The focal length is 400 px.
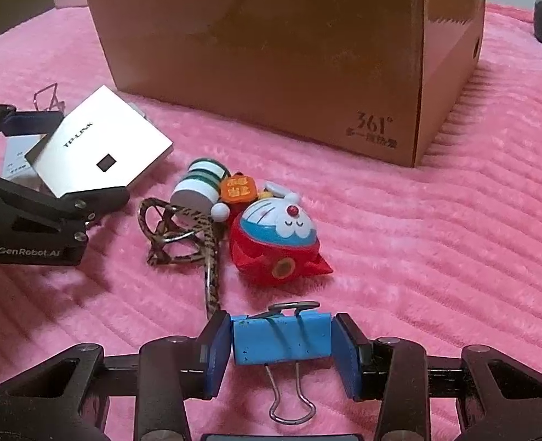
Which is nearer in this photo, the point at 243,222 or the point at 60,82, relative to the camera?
the point at 243,222

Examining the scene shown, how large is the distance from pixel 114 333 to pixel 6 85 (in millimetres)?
515

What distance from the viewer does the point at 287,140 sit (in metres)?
0.300

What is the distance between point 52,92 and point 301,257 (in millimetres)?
420

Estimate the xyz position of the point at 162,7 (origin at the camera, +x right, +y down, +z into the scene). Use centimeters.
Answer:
(-8.7, -16.8, 28.7)

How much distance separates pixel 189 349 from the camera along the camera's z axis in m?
0.099

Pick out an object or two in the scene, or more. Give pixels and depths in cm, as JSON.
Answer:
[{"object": "pink ribbed blanket", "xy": [530, 196], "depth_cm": 22.6}, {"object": "blue binder clip", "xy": [281, 339], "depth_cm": 13.9}, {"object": "open cardboard box", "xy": [311, 48], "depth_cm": 23.9}]

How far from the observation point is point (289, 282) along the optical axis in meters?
0.204

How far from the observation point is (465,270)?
0.638 feet

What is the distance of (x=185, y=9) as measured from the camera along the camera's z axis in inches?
10.80

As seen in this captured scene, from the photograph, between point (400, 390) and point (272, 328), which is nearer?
point (400, 390)

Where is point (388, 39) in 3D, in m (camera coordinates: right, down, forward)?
(0.065, -0.100, 0.205)

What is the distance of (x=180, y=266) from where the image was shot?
0.228 meters

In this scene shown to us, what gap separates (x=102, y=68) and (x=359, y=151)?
0.374 m

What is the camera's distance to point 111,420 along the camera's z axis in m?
0.148

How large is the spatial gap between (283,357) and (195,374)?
2.18 inches

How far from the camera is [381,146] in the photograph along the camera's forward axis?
0.851ft

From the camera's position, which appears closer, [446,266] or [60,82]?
[446,266]
